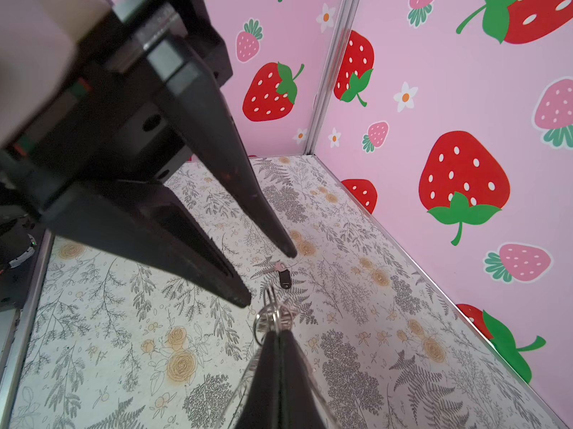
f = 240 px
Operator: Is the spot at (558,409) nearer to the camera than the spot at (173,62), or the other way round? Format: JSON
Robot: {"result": "spot at (173,62)"}
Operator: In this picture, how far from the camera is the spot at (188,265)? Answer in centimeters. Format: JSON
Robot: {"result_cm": 9.4}
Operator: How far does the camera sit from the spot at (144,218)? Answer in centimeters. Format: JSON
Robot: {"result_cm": 8.9}
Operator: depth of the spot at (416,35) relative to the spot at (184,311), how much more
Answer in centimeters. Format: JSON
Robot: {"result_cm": 15.1}
